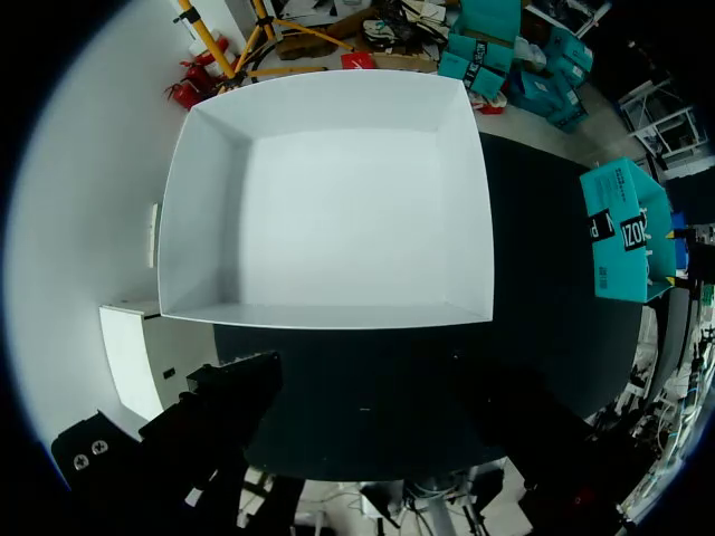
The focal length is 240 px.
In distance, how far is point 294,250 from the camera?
344 millimetres

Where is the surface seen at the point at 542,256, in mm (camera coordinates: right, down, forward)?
(329, -34, 344)

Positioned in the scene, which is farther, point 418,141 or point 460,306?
point 418,141

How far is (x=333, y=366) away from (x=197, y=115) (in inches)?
17.50

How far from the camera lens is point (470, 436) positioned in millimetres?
347

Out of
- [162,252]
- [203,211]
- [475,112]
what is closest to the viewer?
[162,252]

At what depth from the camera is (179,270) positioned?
242mm

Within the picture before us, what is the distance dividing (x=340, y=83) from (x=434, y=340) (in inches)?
15.36

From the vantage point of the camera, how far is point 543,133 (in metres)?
1.034

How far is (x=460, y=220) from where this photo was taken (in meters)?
0.276

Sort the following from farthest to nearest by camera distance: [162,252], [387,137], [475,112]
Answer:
[475,112] > [387,137] > [162,252]

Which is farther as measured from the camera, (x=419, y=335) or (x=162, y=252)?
(x=419, y=335)

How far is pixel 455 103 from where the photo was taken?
0.235 metres

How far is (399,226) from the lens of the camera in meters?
0.342

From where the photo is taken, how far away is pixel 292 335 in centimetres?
34.7

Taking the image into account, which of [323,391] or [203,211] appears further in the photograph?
[323,391]

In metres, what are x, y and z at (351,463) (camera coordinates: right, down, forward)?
(-0.025, 0.369, 0.350)

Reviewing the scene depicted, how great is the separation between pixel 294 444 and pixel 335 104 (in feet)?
1.912

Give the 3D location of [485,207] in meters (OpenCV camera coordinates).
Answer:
(0.123, -0.068, 0.210)

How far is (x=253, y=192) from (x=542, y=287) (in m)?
0.536

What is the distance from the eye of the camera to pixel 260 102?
0.795ft

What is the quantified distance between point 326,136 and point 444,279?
0.298 m

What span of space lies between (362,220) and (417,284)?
124mm
